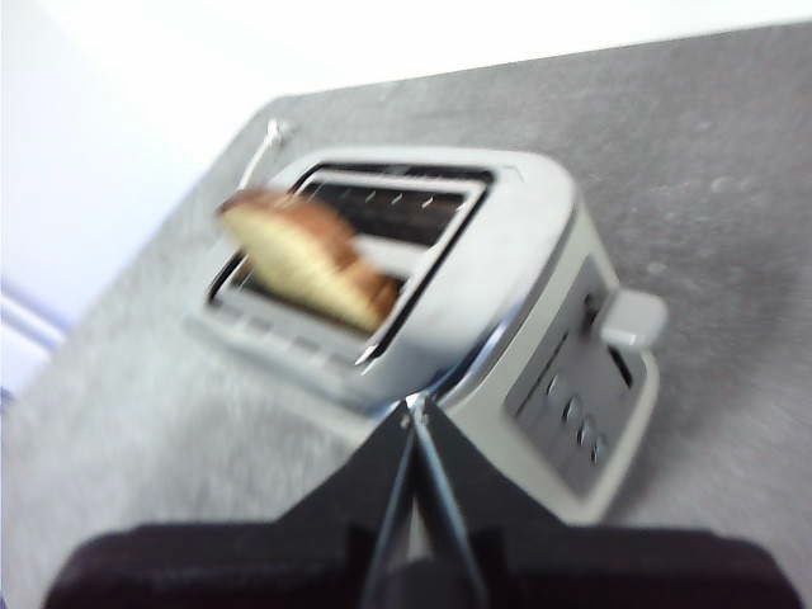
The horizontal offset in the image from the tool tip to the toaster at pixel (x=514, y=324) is 3.8 centimetres to the right.
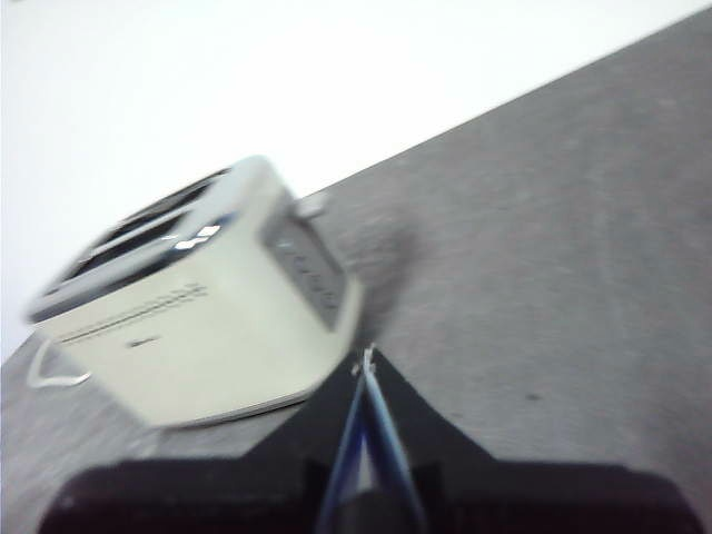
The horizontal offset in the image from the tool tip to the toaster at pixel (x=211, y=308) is 11.2 centimetres to the left.
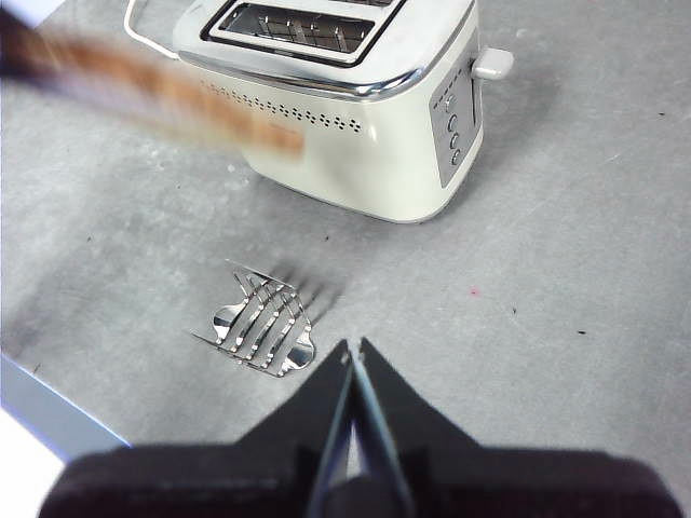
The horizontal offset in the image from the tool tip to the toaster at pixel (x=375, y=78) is 1.4 centimetres to the right.
